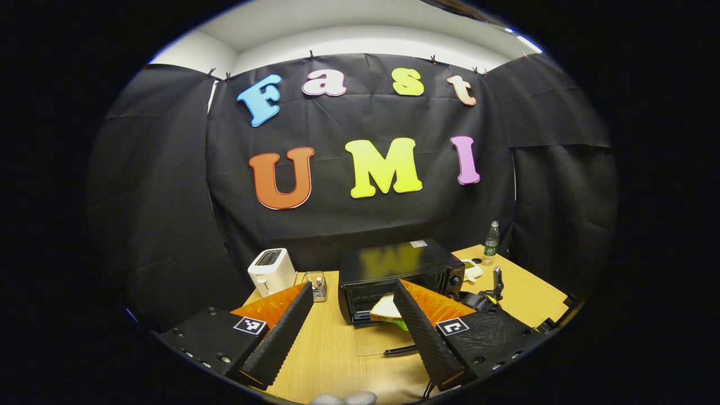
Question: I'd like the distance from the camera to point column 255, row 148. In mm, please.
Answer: Approximately 691 mm

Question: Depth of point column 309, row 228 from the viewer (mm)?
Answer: Approximately 747 mm

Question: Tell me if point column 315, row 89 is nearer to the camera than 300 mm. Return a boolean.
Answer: False

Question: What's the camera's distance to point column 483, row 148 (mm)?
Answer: Approximately 763 mm

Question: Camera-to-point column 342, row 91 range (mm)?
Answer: Approximately 688 mm

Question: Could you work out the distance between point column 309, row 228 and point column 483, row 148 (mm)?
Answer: Approximately 1017 mm

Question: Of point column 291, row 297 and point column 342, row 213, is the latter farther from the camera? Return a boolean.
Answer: True

